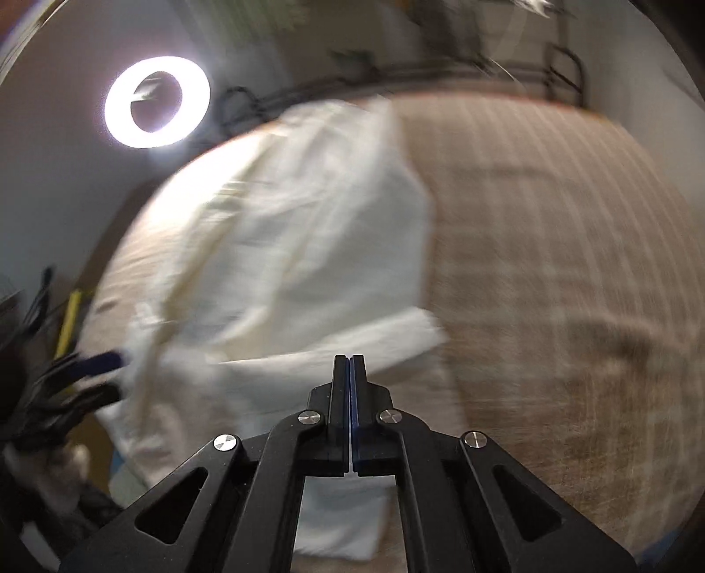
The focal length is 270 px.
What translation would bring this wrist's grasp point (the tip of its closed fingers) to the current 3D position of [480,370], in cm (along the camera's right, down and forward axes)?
(7.8, 0.9, 1.4)

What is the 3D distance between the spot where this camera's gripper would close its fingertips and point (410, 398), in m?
0.05

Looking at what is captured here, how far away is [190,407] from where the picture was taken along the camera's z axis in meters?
0.18

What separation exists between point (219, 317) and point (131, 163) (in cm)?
236.7

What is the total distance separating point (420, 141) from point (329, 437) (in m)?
0.32

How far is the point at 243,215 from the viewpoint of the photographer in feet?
0.93

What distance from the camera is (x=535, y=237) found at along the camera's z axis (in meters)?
0.17

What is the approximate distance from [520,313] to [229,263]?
0.864ft

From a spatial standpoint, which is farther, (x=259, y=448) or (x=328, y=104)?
(x=328, y=104)

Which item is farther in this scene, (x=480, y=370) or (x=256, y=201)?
(x=256, y=201)

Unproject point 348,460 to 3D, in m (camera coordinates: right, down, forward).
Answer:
(0.000, 0.048, 0.068)

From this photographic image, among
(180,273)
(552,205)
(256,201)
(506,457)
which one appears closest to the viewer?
(506,457)

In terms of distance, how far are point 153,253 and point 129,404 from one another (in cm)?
28.1

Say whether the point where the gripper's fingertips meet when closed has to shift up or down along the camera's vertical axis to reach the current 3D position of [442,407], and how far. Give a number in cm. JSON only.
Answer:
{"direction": "down", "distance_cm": 2.9}

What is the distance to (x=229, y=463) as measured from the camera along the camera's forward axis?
57 mm

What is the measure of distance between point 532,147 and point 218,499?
37.4cm

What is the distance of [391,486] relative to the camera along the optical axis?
123 mm

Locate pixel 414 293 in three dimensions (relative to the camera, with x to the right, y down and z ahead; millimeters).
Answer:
(46, 0, 179)

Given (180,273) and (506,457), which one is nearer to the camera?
(506,457)

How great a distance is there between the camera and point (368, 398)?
0.09m

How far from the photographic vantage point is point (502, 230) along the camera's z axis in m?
0.19

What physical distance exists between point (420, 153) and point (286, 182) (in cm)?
16.0

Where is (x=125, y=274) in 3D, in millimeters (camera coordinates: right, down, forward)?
(-433, -36, 399)

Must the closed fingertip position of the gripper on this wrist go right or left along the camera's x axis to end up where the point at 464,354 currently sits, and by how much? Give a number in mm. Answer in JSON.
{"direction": "right", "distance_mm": 70}

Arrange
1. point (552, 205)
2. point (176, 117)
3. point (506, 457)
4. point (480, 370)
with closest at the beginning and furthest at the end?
point (506, 457) < point (480, 370) < point (552, 205) < point (176, 117)

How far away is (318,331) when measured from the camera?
0.568ft

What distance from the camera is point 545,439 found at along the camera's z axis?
0.11 m
